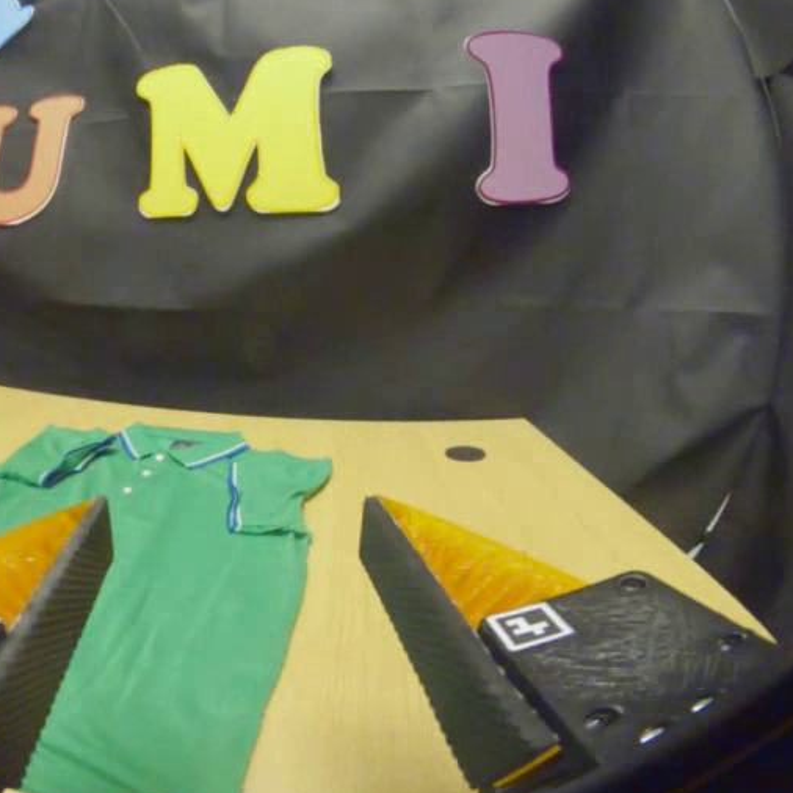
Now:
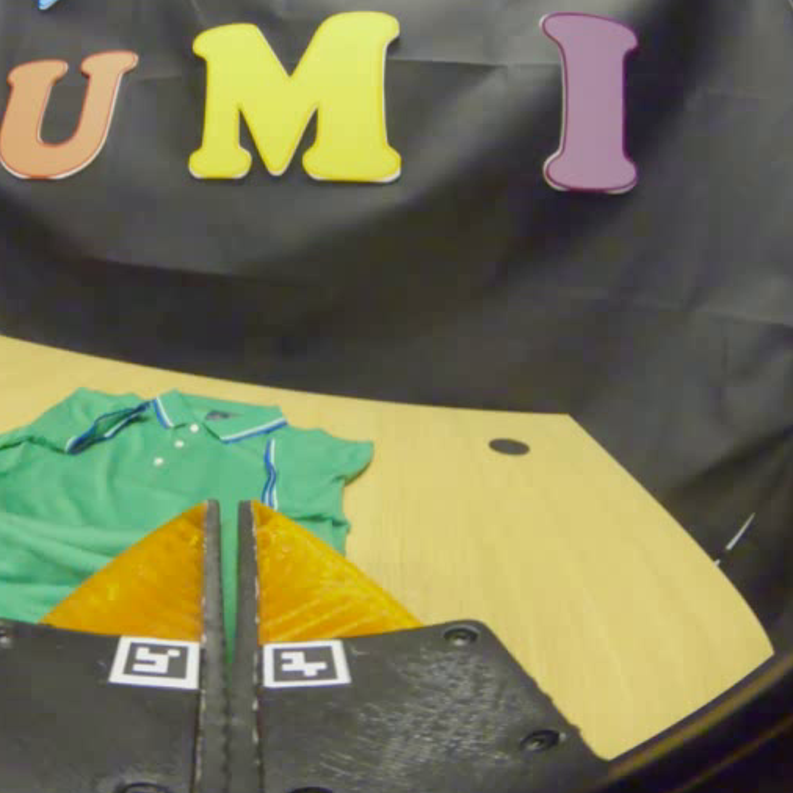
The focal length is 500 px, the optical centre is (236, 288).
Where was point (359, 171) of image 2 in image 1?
[301, 203]
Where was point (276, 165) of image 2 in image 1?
[222, 201]
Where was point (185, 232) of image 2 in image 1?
[139, 271]
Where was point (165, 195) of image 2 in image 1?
[118, 235]
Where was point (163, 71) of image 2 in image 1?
[109, 113]
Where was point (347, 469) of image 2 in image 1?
[306, 485]
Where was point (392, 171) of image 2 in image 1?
[332, 200]
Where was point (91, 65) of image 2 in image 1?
[39, 109]
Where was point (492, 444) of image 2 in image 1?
[448, 452]
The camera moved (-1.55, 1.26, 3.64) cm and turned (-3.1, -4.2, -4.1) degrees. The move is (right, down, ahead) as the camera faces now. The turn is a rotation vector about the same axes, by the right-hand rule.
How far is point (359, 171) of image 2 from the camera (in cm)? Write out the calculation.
Match in image 1: (301, 203)
Lens distortion: too large to triangulate
Depth ~ 70.0 cm
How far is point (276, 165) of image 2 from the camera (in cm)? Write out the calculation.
Match in image 1: (222, 201)
Lens distortion: too large to triangulate
Depth ~ 75.1 cm
